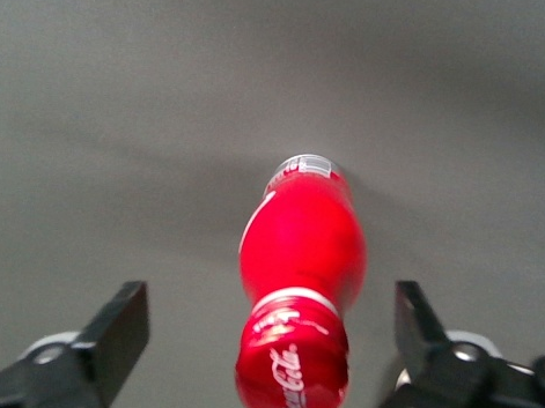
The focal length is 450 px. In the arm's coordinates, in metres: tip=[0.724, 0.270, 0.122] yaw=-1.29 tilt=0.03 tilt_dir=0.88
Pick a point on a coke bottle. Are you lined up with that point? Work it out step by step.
Coke bottle: pixel (303, 289)
Where the gripper would land: (266, 291)
Error right in the picture ≈ 0.013 m
Error up in the picture ≈ 0.013 m
Picture right, in the arm's axes = (cos(yaw), sin(yaw)) = (cos(-1.29), sin(-1.29)) = (0.277, -0.961)
Picture up, in the arm's axes = (-sin(yaw), cos(yaw)) = (0.961, 0.277)
Move = error right * picture right + error up * picture up = 0.013 * (0.277, -0.961) + 0.013 * (0.961, 0.277) = (0.016, -0.009) m
New position = tip + move = (0.724, 0.270) + (0.016, -0.009) = (0.740, 0.261) m
Length of the move = sqrt(0.016^2 + (-0.009)^2) = 0.018 m
Lined up (within 0.02 m)? 0.018 < 0.02, so yes
